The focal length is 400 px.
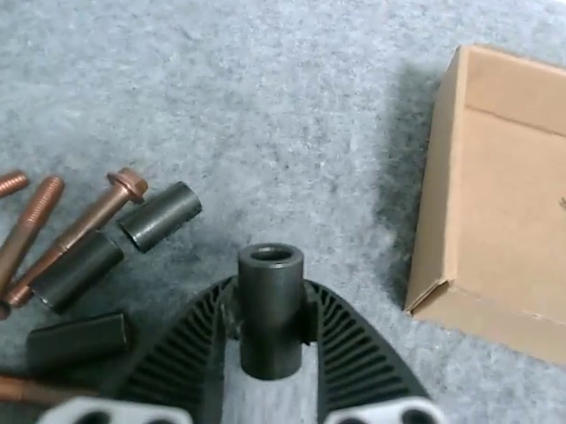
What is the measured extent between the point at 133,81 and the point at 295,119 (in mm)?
98

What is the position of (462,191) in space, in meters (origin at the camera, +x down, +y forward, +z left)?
(-0.012, 0.221, -0.093)

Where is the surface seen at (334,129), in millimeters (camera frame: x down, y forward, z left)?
(-49, 234, -24)

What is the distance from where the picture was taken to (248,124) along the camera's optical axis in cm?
22.7

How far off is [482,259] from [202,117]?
0.167m

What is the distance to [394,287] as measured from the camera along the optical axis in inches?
7.28

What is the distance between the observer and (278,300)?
0.363 ft

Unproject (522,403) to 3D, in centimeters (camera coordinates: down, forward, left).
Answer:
(8.0, 16.6, -9.5)

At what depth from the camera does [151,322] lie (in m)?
0.164

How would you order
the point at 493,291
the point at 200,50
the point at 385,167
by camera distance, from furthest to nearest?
the point at 200,50 → the point at 385,167 → the point at 493,291

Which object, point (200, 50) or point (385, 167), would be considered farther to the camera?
point (200, 50)

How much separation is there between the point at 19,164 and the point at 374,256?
0.583 feet

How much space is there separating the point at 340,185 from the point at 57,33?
20.5 cm

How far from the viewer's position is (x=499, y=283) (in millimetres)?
193

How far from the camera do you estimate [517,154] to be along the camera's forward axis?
0.792 feet

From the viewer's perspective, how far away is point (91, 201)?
18.8 cm

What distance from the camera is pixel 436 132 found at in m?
0.222

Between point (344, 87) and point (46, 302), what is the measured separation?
0.658 ft

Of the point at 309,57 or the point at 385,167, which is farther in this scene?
the point at 309,57

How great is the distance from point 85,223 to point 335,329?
0.127 m

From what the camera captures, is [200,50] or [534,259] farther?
[200,50]

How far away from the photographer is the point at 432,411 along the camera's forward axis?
7.7 cm

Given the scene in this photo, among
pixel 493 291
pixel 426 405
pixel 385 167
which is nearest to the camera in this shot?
pixel 426 405
